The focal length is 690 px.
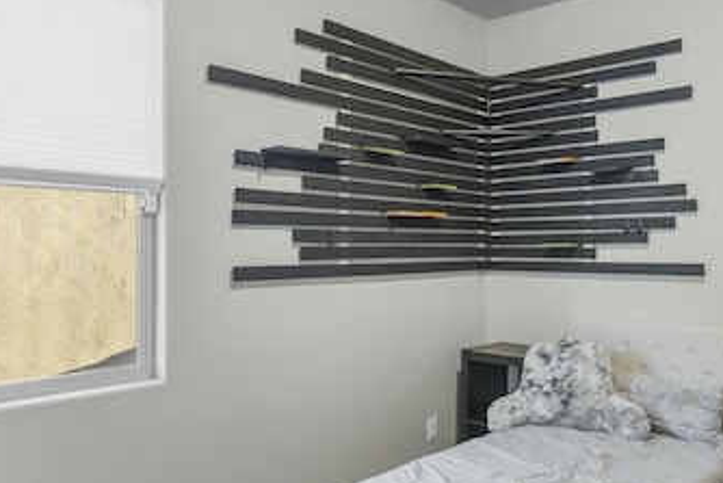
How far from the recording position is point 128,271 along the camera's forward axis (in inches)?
107

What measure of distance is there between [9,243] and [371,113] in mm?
1671

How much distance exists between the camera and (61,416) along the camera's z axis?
2452 mm

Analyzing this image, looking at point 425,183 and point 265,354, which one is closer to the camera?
point 265,354

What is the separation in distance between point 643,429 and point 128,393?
206cm

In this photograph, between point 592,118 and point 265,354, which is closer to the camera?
point 265,354

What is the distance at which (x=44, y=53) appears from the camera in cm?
245

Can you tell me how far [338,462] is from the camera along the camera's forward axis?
3272 mm

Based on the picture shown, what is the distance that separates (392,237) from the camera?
11.7 ft

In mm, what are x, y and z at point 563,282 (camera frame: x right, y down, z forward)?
(1124, 228, 3689)

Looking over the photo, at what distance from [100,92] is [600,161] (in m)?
2.36

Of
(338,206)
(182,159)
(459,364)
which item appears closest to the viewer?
(182,159)

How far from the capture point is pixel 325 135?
3234mm

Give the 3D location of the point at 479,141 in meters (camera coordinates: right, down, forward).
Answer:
(0.71, -0.59, 4.05)

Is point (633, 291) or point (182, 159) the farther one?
point (633, 291)

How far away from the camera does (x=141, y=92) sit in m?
2.67

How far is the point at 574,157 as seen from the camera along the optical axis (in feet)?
11.9

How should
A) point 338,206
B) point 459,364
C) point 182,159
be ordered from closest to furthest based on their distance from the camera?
point 182,159 < point 338,206 < point 459,364

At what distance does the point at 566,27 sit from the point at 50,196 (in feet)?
8.81

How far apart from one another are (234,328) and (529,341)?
5.82 ft

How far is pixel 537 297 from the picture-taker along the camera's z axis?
3822 millimetres

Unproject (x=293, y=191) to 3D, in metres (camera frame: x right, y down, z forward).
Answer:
(-0.28, -0.22, 3.12)

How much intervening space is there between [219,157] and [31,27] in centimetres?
76
